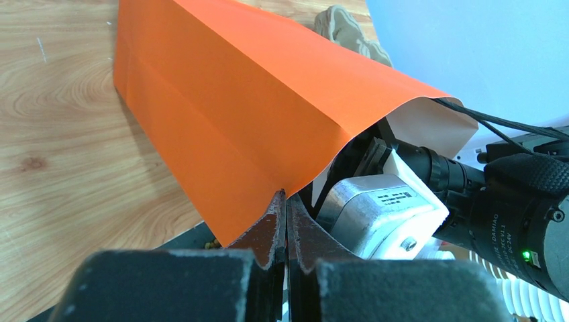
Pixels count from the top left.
which one closer to camera, the surface at (378, 45) or the surface at (516, 213)?
Going with the surface at (516, 213).
which one closer to camera, the surface at (333, 214) or the surface at (49, 137)?
Going with the surface at (333, 214).
which one closer to camera, the surface at (23, 309) or the surface at (115, 144)?
Going with the surface at (23, 309).
Depth to the surface at (441, 169), please. No need to be exact.
I'd say 19 cm.
Not the pixel distance, the real one: how far is the surface at (333, 214) from the surface at (23, 309)? No need to be exact.
Roughly 27 cm in a straight line.
